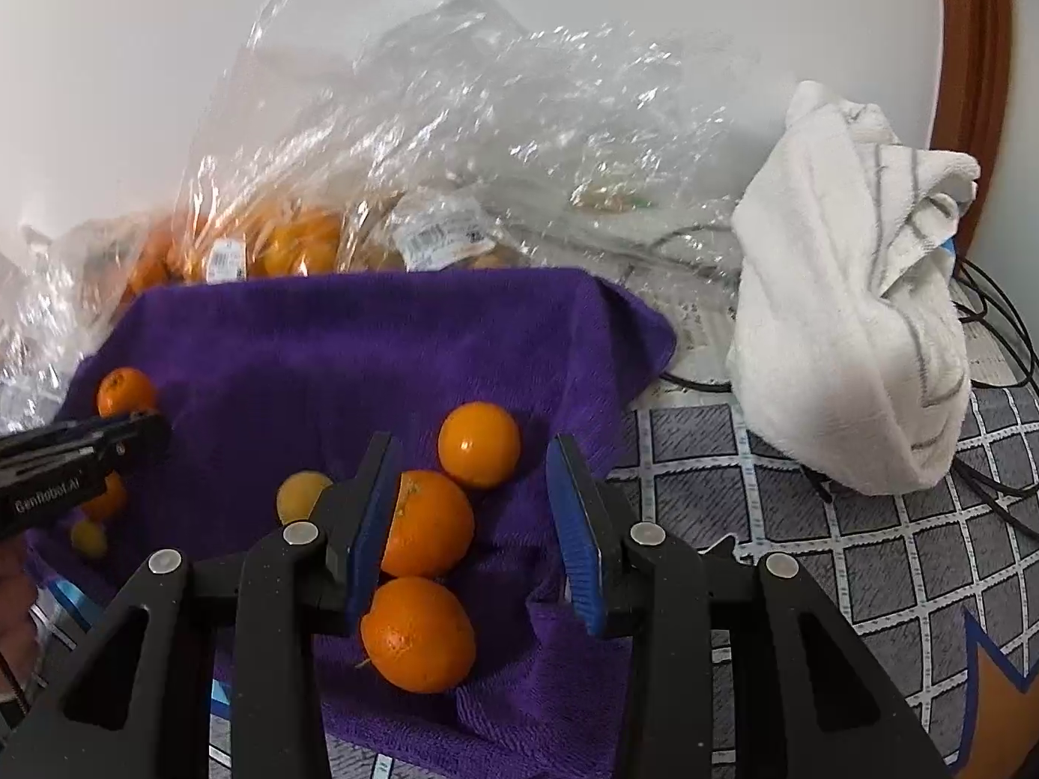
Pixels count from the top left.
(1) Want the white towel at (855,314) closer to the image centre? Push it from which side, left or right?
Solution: right
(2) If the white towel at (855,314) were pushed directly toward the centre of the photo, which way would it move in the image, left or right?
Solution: left
